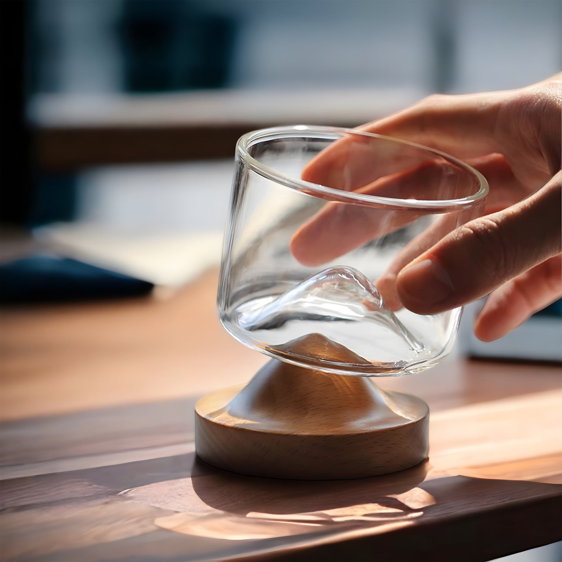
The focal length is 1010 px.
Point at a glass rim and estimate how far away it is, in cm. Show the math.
Location: (353, 194)
Edge pixels: (236, 147), (483, 197)
Apparent size = √((483 - 236)² + (197 - 147)²) = 252 px
True size ≈ 7.9 cm
Depth = focal length × true size / apparent size = 1010 × 7.9 / 252 = 31.7 cm
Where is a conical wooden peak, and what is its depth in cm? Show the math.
Location: (311, 424)
Edge pixels: (197, 422), (426, 425)
Apparent size = √((426 - 197)² + (425 - 422)²) = 229 px
True size ≈ 7.5 cm
Depth = focal length × true size / apparent size = 1010 × 7.5 / 229 = 33.1 cm
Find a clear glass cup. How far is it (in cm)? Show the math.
Location: (339, 247)
Edge pixels: (303, 366), (372, 134)
Apparent size = √((372 - 303)² + (366 - 134)²) = 242 px
True size ≈ 8.6 cm
Depth = focal length × true size / apparent size = 1010 × 8.6 / 242 = 35.9 cm
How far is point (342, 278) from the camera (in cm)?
36.4
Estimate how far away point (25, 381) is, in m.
0.440
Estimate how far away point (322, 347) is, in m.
0.331
